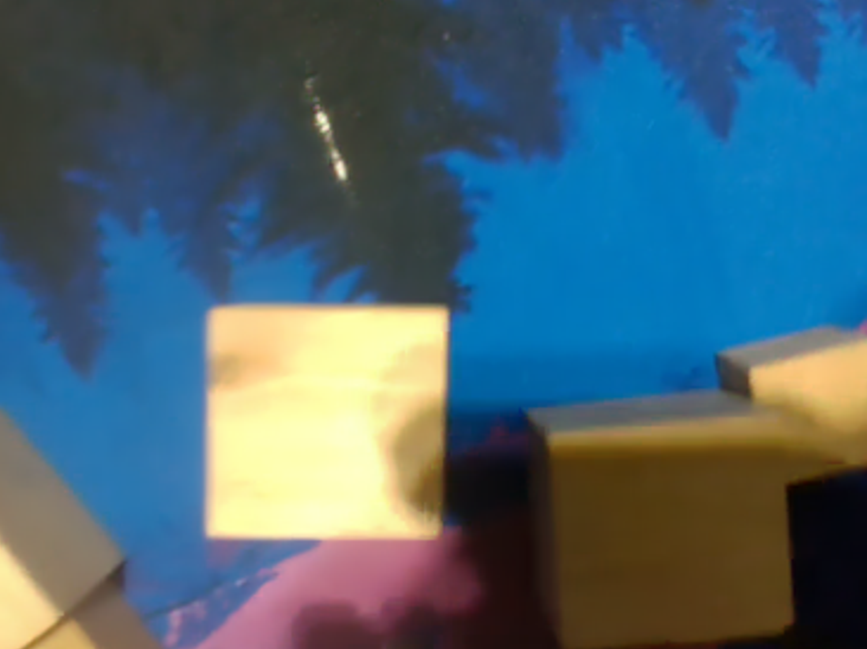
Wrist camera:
(1) Tell me if the cube at <328, 373> would slide into a 0.11 m opening without touching the sides. Reply YES or NO.
Solution: YES.
(2) Estimate how far from the lens the cube at <328, 373> is. Answer in meters. Just the number.
Solution: 0.225
